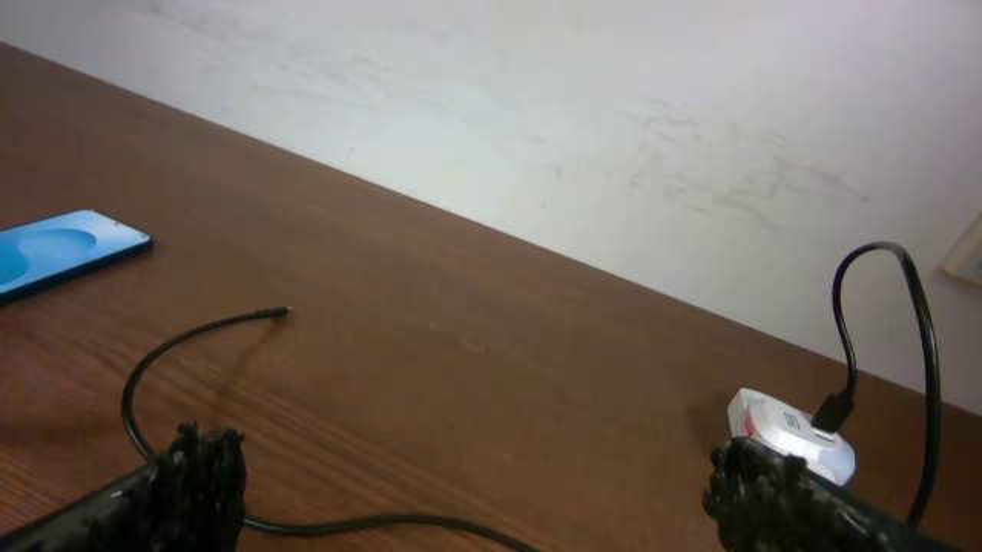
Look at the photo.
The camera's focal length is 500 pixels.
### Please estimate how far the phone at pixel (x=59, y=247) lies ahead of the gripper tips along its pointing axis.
I'd say 27.0 centimetres.

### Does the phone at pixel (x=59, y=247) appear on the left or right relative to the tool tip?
Left!

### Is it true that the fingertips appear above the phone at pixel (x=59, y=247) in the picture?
No.

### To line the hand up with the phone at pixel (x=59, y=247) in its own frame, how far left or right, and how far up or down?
You'd move 32.2 centimetres left and 6.4 centimetres down.

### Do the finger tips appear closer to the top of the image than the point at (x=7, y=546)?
Yes.

